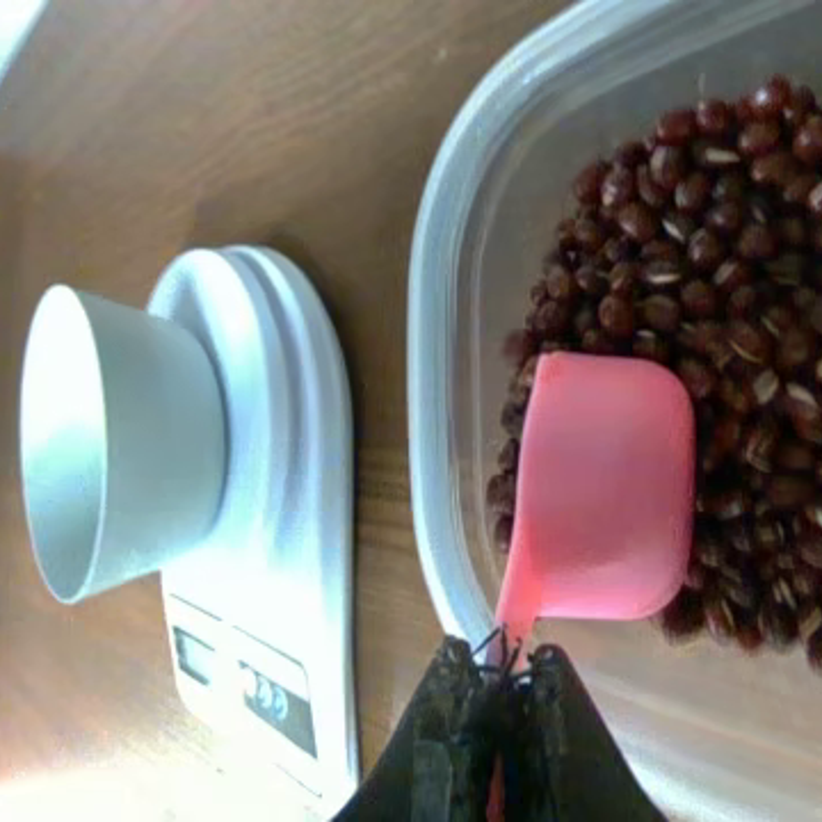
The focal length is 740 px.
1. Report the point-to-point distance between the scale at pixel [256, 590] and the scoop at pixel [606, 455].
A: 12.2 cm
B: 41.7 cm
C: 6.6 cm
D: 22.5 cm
D
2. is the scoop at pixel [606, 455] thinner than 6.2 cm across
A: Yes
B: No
A
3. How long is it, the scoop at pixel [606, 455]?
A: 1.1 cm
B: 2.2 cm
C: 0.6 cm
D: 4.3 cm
D
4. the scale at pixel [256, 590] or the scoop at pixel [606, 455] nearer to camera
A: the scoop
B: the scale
A
